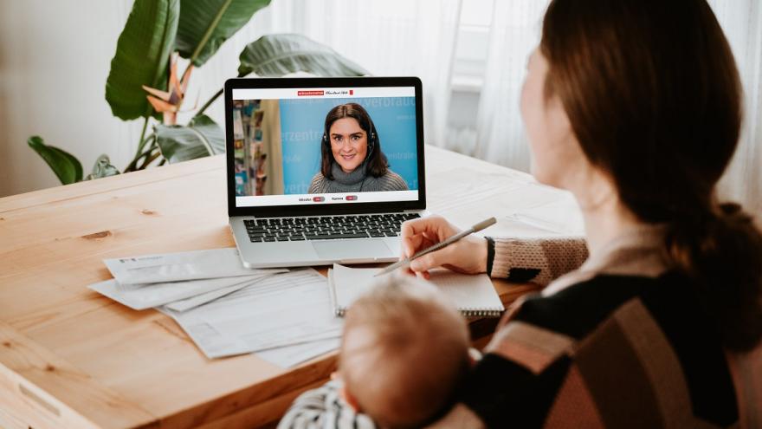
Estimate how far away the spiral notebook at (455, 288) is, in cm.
124.3
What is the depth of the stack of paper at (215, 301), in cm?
119.0
